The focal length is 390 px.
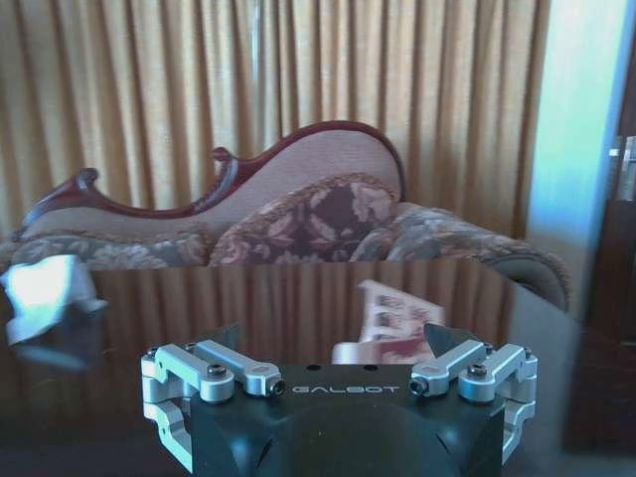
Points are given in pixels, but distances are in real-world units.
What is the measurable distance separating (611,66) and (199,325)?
1.846 metres

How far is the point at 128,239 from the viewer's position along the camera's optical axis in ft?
4.978

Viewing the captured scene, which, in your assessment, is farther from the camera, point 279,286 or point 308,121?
point 308,121

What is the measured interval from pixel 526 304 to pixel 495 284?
0.203 ft

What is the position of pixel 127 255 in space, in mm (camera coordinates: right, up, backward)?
(-702, -55, -1462)

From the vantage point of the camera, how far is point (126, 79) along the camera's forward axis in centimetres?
204.8

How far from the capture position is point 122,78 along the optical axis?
6.716 feet

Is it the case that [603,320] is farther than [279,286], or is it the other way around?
[603,320]

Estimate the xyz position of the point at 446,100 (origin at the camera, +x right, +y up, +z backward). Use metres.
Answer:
(0.788, 0.835, -2.301)

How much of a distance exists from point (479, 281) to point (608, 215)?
1.394m

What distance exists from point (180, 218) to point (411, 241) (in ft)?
3.479

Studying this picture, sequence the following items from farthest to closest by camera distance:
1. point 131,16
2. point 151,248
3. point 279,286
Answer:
point 131,16 → point 151,248 → point 279,286

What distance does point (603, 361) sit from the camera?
0.316 metres

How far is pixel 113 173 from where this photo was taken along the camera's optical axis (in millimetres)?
2161

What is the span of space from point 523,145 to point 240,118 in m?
1.689

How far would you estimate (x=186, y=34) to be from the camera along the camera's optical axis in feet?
6.651

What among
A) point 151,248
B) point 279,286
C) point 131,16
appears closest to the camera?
point 279,286

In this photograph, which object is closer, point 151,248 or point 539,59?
point 151,248

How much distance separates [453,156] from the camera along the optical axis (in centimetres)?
235.3

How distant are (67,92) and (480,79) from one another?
231.3 centimetres

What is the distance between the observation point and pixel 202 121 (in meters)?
2.138

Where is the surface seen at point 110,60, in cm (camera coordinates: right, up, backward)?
(-107.0, 95.6, -203.1)

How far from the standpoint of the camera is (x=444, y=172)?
237.7cm
